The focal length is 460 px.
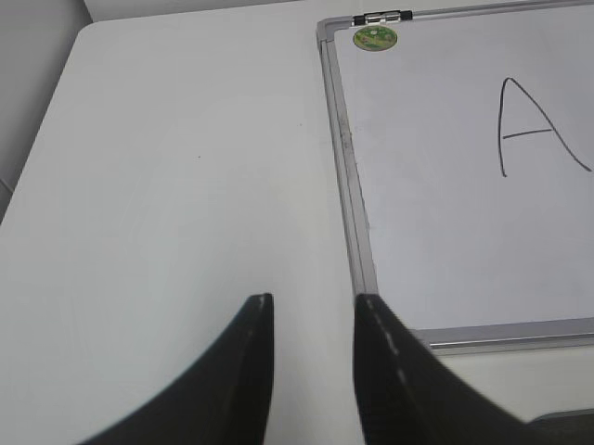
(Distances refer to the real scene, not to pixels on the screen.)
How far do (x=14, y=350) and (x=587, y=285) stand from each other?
445mm

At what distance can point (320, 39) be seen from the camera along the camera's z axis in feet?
1.90

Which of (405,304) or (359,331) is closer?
(359,331)

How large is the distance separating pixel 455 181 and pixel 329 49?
0.25 meters

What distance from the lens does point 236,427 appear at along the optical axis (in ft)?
0.23

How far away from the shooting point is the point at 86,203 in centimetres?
45.0

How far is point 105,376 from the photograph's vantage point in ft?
1.12

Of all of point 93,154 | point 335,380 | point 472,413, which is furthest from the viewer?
point 93,154

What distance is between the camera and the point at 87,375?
34.4cm

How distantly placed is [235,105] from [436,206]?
255 mm

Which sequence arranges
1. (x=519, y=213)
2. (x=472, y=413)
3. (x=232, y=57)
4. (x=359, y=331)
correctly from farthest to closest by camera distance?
(x=232, y=57) > (x=519, y=213) > (x=359, y=331) > (x=472, y=413)

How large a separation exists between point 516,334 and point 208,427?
1.054 feet

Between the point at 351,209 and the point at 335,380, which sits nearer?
the point at 335,380

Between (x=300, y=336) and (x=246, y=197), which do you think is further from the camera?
(x=246, y=197)

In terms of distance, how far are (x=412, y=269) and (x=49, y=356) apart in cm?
29.2

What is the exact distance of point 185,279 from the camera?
1.270 feet

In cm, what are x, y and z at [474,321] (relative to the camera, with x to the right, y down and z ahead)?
(13.1, 8.4, 34.0)

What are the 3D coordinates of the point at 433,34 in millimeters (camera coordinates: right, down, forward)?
(168, -213, 566)

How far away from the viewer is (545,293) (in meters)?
0.35

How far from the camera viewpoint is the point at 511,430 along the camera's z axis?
6.3cm

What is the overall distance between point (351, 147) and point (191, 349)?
24.3cm

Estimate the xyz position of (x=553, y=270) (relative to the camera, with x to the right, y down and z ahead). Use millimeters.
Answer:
(200, 49, 360)

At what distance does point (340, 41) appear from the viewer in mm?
575
